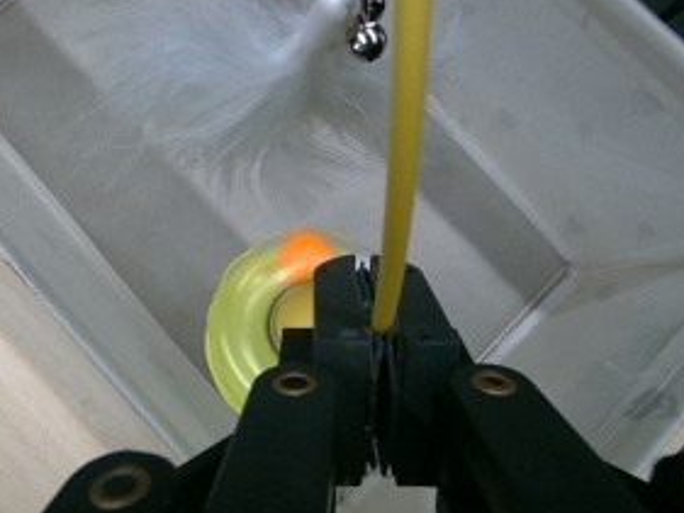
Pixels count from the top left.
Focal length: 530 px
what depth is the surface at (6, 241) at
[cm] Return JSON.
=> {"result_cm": 20.0}
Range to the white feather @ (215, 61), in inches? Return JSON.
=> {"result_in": 16.0}
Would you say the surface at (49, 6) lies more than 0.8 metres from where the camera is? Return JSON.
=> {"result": false}
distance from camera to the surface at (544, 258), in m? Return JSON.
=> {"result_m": 0.415}
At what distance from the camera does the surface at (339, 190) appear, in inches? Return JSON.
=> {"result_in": 15.9}
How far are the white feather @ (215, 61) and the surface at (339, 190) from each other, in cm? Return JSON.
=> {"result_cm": 13.9}
